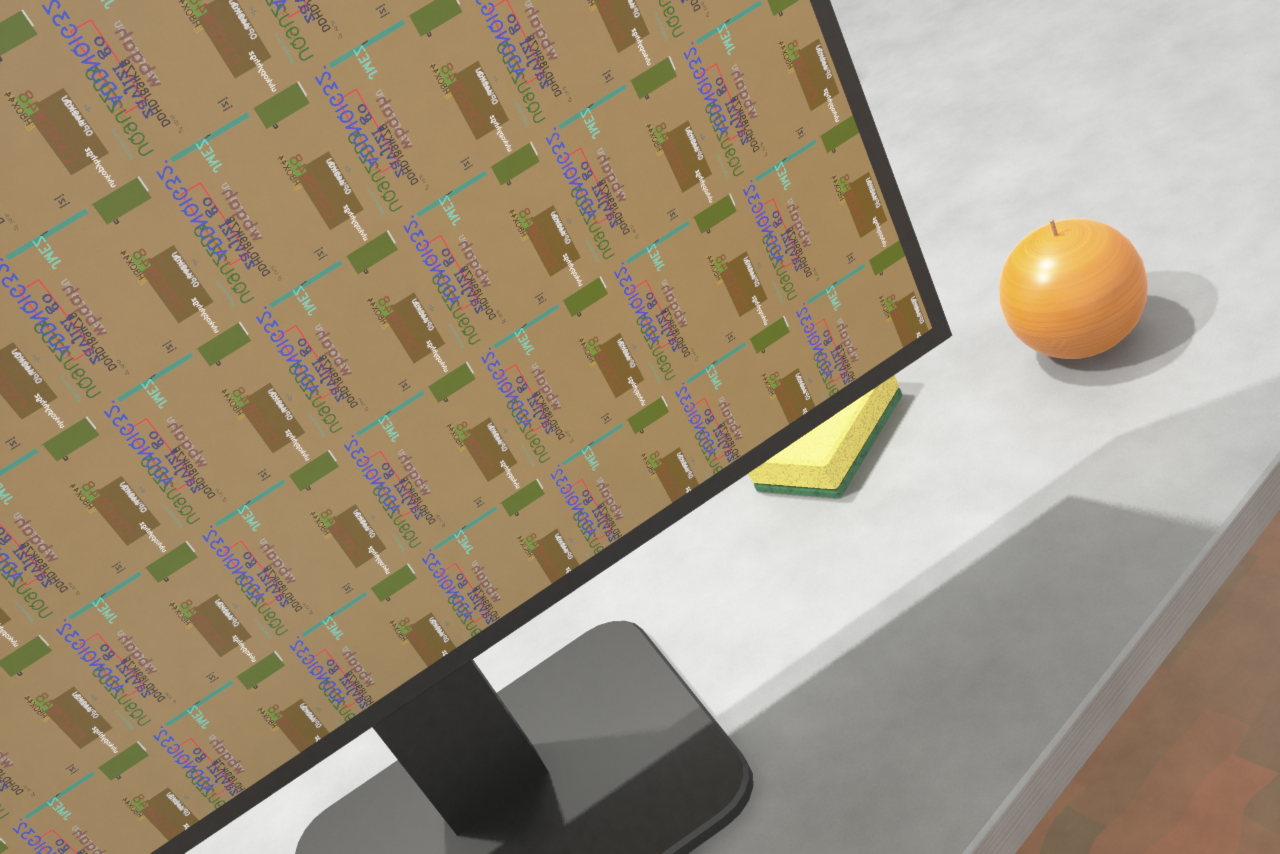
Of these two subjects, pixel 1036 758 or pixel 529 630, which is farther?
pixel 529 630

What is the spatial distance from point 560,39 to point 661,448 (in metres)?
0.194

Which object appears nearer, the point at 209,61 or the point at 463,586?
the point at 209,61

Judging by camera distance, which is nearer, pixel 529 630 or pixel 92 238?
pixel 92 238

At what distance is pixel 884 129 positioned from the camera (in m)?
1.148

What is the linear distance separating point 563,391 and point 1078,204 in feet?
1.521

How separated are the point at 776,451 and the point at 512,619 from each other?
149mm

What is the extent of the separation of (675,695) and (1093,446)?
257mm

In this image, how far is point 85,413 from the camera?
564 mm

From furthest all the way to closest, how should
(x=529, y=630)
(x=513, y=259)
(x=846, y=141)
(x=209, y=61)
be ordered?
(x=529, y=630), (x=846, y=141), (x=513, y=259), (x=209, y=61)

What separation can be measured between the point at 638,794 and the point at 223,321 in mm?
301

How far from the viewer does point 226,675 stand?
63.3cm

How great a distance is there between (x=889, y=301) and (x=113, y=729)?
0.398m

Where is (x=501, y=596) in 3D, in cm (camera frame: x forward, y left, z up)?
(67.4, 6.4, -7.8)

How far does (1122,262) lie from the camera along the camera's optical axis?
790 millimetres

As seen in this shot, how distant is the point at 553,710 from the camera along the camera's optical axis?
2.539ft

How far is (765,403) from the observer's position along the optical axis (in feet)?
2.271

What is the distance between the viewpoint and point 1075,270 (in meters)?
0.787

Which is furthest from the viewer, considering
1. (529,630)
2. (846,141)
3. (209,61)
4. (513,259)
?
(529,630)

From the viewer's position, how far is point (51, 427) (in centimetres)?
56.1

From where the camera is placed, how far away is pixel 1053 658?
676 millimetres

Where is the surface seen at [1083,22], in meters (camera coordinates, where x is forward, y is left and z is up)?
(1.148, -0.348, 0.317)

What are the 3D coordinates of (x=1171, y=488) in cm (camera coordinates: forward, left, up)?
(72.8, -26.4, -3.1)
